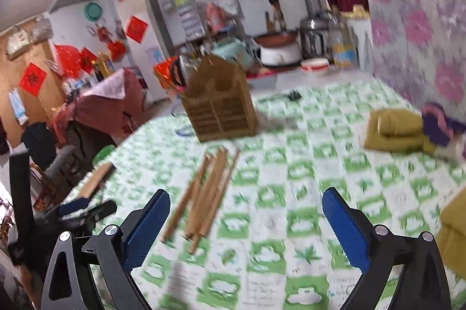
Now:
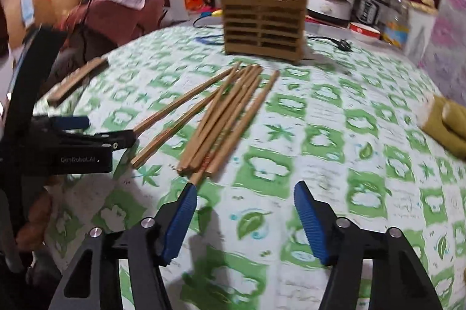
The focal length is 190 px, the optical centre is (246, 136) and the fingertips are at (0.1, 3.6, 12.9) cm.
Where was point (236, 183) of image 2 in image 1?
[218, 236]
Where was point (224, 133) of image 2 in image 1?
[206, 208]
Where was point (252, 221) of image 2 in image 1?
[229, 255]
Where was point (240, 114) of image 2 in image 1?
[215, 192]
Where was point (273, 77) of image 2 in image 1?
[236, 156]
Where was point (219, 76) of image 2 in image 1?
[199, 167]
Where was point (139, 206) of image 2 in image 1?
[167, 261]
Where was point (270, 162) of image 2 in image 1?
[236, 219]
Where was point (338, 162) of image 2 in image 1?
[280, 206]
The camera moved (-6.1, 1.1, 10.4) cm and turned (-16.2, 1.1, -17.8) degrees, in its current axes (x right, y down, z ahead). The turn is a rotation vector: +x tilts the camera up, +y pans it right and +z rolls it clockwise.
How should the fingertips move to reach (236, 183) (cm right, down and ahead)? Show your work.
Same point in image 1: (218, 236)
Lens distortion: too large to triangulate
Depth by eye ≈ 14.3 cm
Right of the camera = (x - centre x) * depth / focal length = (236 - 246) * 14.3 / 190 = -0.8 cm
Down from the camera = (y - centre y) * depth / focal length = (183 - 136) * 14.3 / 190 = 3.5 cm
From the fingertips = (right, down, depth) - fingertips = (-0.8, 3.5, 14.3) - (0.1, 3.6, 12.9) = (-0.9, -0.1, 1.4) cm
If I closed now, would that point be between the fingertips? maybe
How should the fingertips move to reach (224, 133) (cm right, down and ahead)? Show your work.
Same point in image 1: (206, 208)
Lens distortion: too large to triangulate
Depth by eye ≈ 17.9 cm
Right of the camera = (x - centre x) * depth / focal length = (224 - 246) * 17.9 / 190 = -2.1 cm
Down from the camera = (y - centre y) * depth / focal length = (133 - 136) * 17.9 / 190 = -0.3 cm
From the fingertips = (right, down, depth) - fingertips = (-2.1, -0.3, 17.9) - (0.1, 3.6, 12.9) = (-2.2, -3.9, 5.0) cm
If I closed now, would that point be between the fingertips? no
